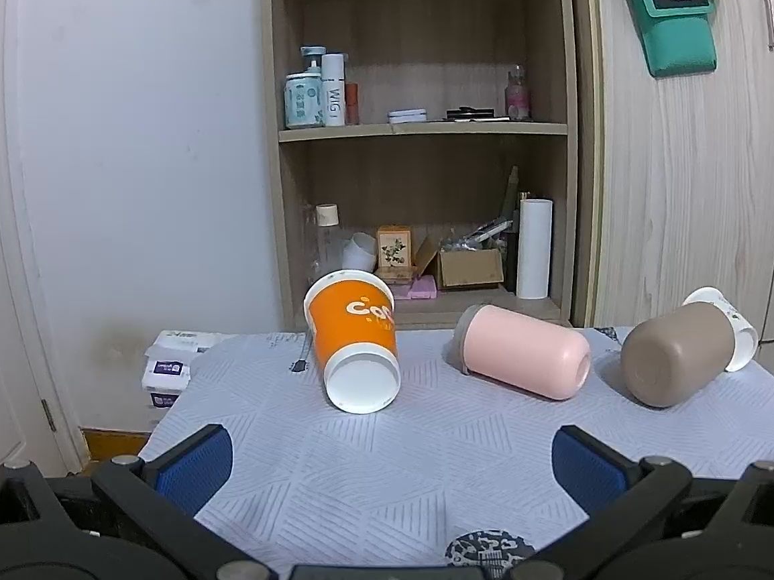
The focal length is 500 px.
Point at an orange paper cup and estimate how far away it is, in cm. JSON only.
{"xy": [355, 350], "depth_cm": 38.8}
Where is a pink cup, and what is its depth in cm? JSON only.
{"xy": [522, 350], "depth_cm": 41.1}
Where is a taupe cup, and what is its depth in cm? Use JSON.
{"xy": [673, 353], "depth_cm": 35.5}
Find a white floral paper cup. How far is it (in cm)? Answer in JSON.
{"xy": [730, 328], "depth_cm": 38.8}
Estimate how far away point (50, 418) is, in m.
1.245
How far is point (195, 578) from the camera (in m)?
0.058
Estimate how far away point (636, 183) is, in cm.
69.2
